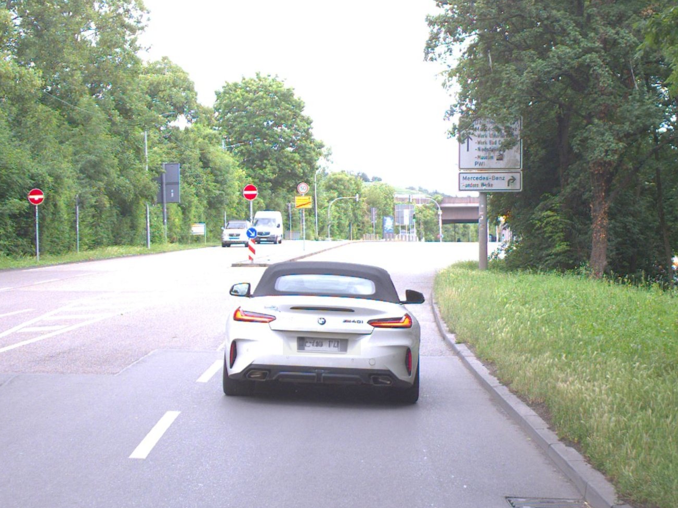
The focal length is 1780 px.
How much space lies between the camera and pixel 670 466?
10.5 metres

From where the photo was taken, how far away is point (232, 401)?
16.5 metres

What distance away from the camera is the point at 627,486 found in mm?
11127

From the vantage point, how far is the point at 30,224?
225 feet

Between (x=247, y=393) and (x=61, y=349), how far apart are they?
677cm

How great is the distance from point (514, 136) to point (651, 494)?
42.8 meters

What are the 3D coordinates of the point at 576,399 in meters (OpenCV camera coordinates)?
(1.99, 1.21, 14.97)

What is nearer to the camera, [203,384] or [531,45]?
[203,384]

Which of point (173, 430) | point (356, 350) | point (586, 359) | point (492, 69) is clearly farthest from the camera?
point (492, 69)

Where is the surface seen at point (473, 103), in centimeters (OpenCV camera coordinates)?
(352, -393, 4667)

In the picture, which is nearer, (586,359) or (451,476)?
(451,476)

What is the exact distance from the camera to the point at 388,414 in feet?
52.6

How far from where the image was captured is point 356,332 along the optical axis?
51.6 ft

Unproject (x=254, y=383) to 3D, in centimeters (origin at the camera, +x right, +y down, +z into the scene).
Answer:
(-75, 115, 1588)

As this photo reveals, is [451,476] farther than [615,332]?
No

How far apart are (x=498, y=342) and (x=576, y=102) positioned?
2455cm

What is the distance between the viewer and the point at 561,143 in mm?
55752

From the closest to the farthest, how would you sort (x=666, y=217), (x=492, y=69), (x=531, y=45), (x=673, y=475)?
(x=673, y=475) < (x=531, y=45) < (x=492, y=69) < (x=666, y=217)

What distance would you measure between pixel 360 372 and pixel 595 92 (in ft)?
131

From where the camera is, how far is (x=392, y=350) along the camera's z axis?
51.6 feet

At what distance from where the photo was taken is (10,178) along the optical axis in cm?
6718

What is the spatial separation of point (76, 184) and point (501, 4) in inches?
1218

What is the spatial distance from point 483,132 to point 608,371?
35.8 metres
